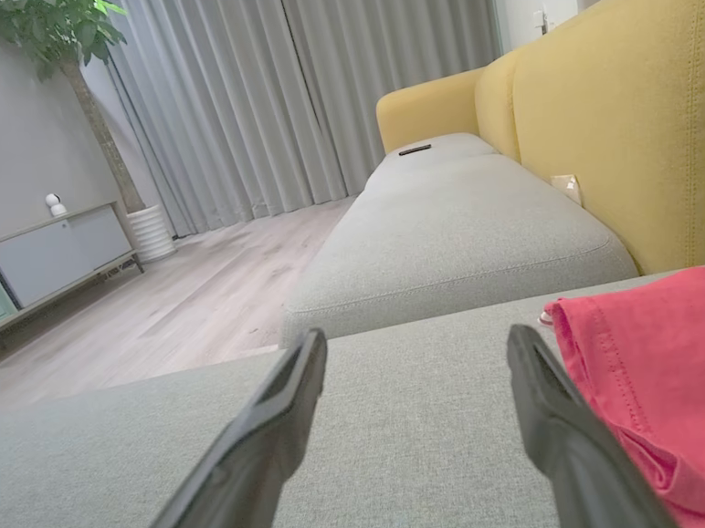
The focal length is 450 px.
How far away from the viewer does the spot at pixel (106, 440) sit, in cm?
40.3 cm.
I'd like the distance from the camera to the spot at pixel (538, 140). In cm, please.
120.2 cm.
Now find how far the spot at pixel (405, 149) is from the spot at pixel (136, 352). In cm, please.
154.9 cm.
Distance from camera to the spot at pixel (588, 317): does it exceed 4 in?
Yep.
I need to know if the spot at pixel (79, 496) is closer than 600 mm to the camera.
Yep.
